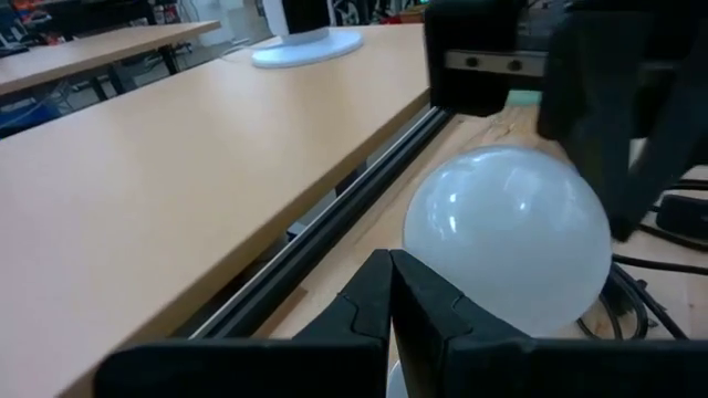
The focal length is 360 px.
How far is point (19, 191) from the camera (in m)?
0.484
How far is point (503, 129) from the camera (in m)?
0.446
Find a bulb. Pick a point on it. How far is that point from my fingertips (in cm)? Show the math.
Where the fingertips would meet: at (390, 264), depth ≈ 11.0 cm
Bulb: at (507, 228), depth ≈ 9.5 cm
Forward = object depth - fingertip depth = 9.5 - 11.0 = -1.5 cm
Right of the fingertips ≈ 3.0 cm
Down from the fingertips ≈ -1.2 cm
Total distance = √(forward² + right² + down²) = √((-1.5)² + 3.0² + (-1.2)²) = 3.6 cm
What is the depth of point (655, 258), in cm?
25.4
